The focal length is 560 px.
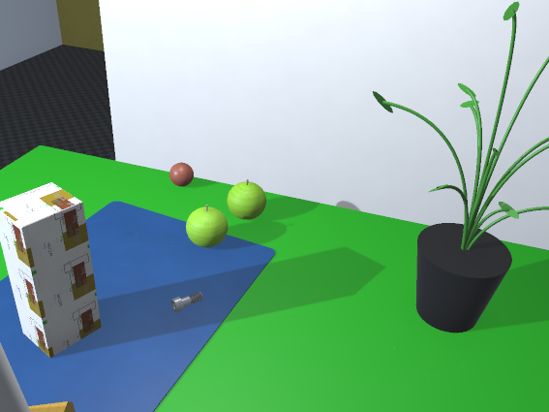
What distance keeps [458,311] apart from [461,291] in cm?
3.8

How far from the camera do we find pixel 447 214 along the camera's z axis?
1.231 meters

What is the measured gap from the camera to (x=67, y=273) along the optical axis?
63.5cm

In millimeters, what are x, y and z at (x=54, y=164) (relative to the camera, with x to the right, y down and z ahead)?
(-409, -78, 1062)

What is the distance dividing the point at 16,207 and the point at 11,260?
6.6 centimetres

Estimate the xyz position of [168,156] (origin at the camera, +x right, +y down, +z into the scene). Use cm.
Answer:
(-25.6, -12.0, 138.1)

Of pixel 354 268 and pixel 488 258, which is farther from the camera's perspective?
pixel 354 268

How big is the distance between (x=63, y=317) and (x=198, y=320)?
6.46 inches

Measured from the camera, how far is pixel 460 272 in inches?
26.38

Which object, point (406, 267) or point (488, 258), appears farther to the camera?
point (406, 267)

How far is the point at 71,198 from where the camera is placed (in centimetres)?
61.7

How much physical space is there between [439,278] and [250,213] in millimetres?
336

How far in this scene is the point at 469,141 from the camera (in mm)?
1135

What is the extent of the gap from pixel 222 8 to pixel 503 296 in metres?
0.774

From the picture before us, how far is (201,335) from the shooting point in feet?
2.317

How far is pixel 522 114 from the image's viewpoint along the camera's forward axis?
3.535ft

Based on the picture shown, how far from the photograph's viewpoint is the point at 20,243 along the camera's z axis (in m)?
0.585

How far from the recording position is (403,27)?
106.5 cm

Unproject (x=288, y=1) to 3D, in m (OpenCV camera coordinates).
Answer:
(0.027, -0.402, 1.107)

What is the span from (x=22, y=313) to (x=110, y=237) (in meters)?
0.222
